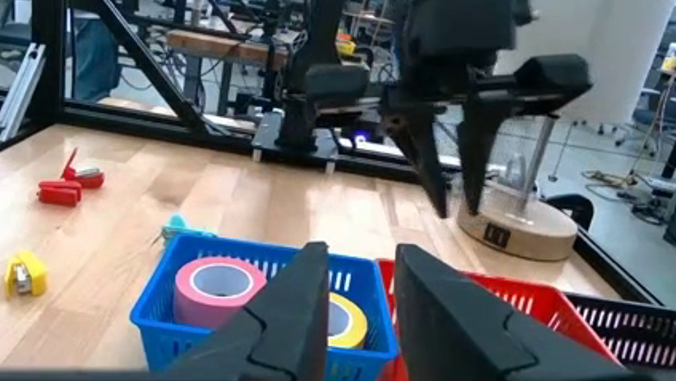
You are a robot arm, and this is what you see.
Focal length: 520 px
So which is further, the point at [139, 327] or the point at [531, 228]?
point at [531, 228]
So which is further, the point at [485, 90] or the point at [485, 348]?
point at [485, 90]
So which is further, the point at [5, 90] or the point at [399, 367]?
point at [5, 90]
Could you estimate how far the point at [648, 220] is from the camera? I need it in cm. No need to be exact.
375
